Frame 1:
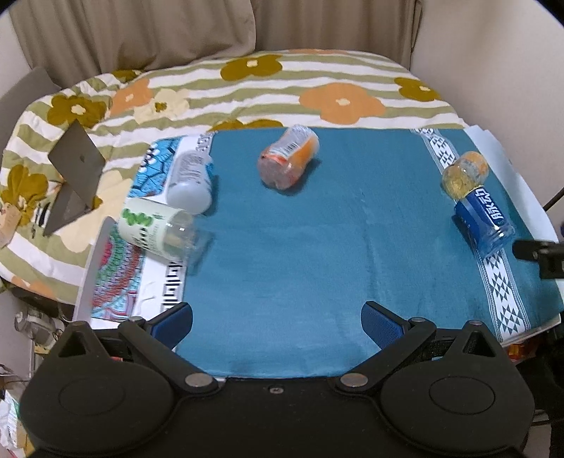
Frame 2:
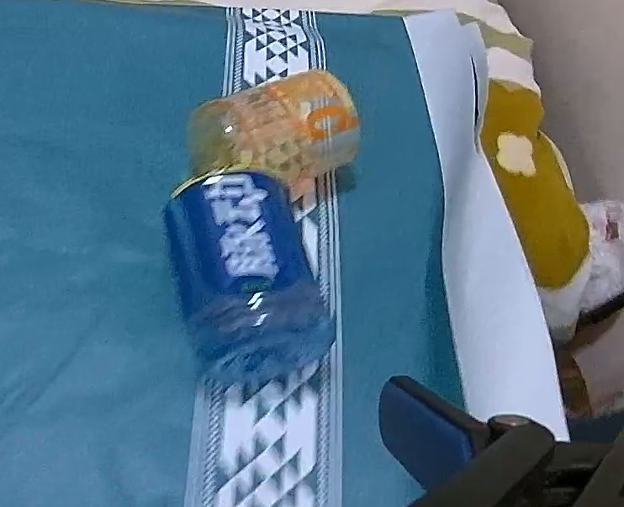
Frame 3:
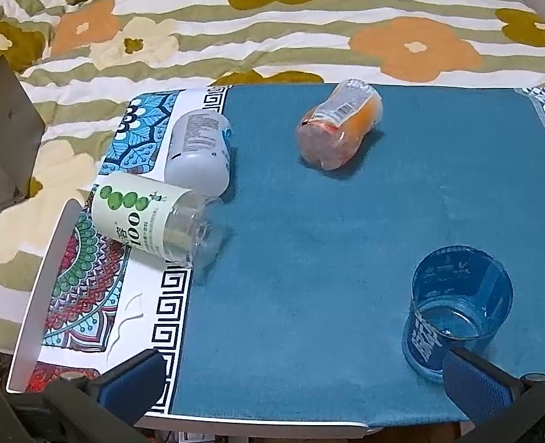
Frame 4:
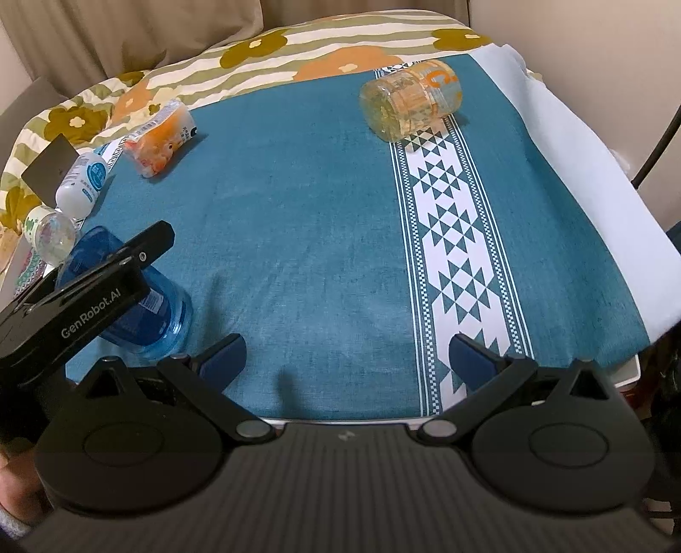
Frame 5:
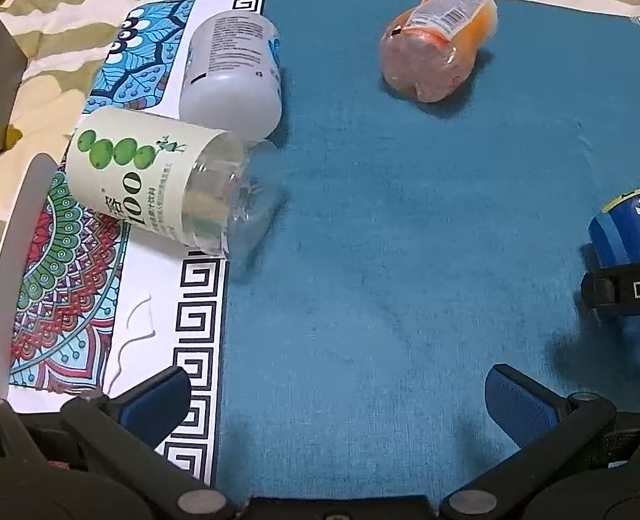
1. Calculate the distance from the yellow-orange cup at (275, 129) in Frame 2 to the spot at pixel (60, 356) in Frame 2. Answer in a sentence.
My estimate is 153 millimeters.
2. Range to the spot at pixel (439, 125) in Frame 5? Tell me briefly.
Estimated at 277 millimeters.
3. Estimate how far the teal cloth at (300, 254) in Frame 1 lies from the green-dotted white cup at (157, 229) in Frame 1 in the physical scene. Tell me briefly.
Estimated: 165 millimeters.
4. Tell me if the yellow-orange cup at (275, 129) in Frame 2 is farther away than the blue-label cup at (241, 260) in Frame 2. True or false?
true
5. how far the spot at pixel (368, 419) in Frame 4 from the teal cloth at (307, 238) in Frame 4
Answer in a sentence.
My estimate is 132 millimeters.
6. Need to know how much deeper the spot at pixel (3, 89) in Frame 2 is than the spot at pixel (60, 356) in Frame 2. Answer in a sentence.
It's 72 millimeters farther away.
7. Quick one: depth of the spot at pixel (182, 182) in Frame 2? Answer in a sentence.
It's about 346 millimeters away.
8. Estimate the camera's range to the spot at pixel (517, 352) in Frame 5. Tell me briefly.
Looks like 215 millimeters.
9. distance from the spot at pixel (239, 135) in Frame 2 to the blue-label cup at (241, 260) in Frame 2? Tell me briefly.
roughly 74 millimeters
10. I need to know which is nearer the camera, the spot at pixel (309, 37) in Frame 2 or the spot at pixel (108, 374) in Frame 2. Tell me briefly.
the spot at pixel (108, 374) in Frame 2
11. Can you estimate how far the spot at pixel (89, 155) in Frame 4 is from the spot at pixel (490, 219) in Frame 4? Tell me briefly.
About 466 millimeters.
